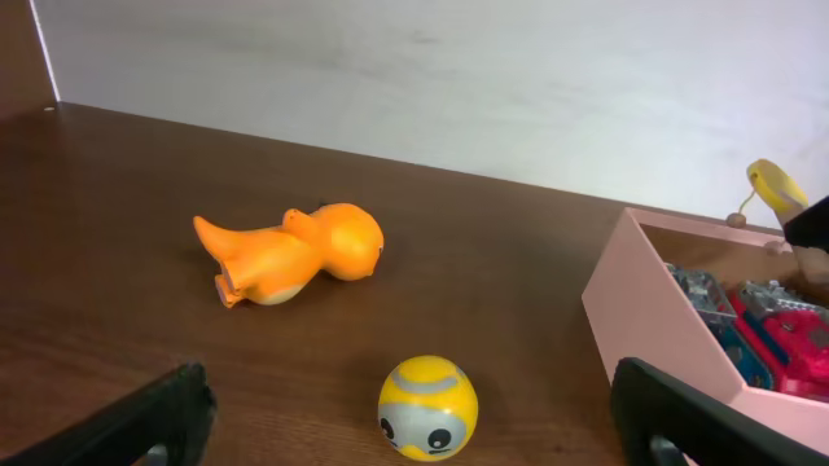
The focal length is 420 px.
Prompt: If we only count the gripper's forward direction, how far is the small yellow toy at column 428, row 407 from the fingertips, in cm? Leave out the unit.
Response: 8.7

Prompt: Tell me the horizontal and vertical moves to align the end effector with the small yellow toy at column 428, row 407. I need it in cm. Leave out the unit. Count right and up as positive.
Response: +0.7, -10.7

